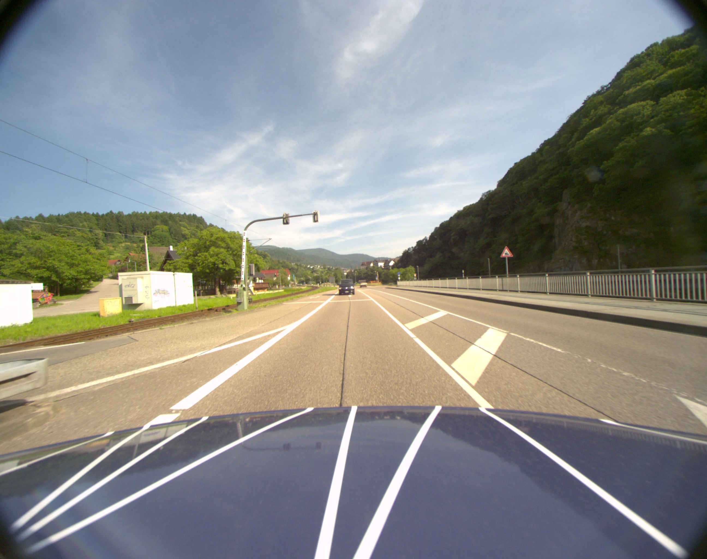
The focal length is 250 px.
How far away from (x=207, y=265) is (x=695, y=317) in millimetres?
47551

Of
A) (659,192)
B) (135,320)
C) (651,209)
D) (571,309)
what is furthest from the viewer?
(651,209)

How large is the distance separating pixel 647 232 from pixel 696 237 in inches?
263

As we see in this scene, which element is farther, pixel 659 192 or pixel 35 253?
pixel 659 192

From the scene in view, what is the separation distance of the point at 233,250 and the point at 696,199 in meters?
78.4

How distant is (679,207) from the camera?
50520 millimetres

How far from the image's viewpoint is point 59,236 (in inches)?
2121

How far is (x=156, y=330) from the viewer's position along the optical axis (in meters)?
10.6

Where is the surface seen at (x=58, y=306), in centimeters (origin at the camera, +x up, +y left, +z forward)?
(-318, 3952, 3309)

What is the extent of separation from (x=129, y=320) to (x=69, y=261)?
152 ft

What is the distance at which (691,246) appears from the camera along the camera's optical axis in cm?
4845

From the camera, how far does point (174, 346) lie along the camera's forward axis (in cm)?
714

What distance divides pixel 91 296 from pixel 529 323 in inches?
2596

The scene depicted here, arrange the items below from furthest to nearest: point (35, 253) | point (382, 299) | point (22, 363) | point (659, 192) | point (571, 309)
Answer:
1. point (659, 192)
2. point (35, 253)
3. point (382, 299)
4. point (571, 309)
5. point (22, 363)

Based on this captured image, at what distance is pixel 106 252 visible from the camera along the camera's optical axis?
59638mm

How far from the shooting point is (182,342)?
760 cm

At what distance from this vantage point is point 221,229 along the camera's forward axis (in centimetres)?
4245

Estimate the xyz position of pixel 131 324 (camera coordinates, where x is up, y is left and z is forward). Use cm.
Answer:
(-238, 1263, 1401)

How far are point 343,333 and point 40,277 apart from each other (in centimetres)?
6541

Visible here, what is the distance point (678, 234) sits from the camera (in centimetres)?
5180

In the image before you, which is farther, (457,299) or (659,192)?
(659,192)

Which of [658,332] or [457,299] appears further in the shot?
[457,299]

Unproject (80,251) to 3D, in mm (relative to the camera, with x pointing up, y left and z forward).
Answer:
(5904, 52706, 47629)
